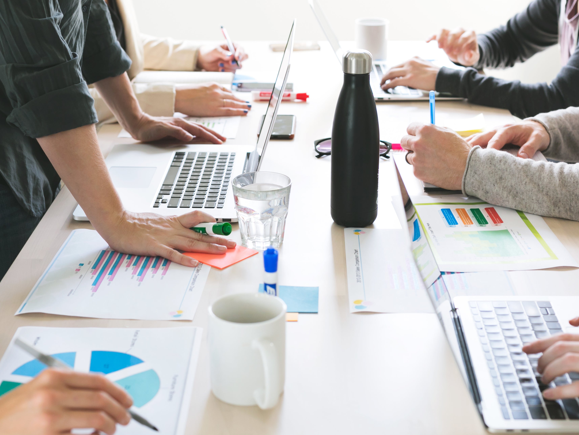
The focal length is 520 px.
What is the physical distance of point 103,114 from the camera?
142 centimetres

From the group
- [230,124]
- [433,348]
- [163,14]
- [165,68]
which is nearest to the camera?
[433,348]

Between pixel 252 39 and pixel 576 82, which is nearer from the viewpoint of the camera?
pixel 576 82

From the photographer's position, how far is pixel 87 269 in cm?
81

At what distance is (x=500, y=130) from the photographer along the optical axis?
1.14 m

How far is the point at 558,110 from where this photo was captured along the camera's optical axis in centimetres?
119

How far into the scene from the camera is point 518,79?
135 inches

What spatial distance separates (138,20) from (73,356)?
3.10 m

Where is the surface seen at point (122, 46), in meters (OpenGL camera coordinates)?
(-0.56, 0.57, -1.74)

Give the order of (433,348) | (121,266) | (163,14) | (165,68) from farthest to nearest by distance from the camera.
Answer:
(163,14) > (165,68) > (121,266) > (433,348)

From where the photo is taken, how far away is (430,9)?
10.7ft

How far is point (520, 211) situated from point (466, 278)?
0.26m

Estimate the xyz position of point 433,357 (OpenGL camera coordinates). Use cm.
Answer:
(18, -17, -63)

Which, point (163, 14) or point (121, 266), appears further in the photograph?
point (163, 14)

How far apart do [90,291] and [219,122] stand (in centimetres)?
78

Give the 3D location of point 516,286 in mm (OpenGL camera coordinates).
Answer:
(335, -101, -755)

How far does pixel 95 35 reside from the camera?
122 cm

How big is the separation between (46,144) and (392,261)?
1.90 feet

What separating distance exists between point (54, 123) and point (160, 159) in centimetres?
40

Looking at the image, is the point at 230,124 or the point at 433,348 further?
the point at 230,124

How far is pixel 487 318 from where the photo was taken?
0.68 meters

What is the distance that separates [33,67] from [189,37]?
2719 millimetres

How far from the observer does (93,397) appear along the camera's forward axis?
0.50m
